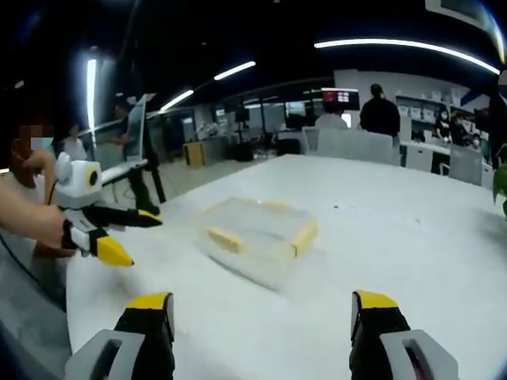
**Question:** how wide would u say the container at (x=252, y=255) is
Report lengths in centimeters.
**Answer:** ~13.2 cm

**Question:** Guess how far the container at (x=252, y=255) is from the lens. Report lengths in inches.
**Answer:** ~8.9 in

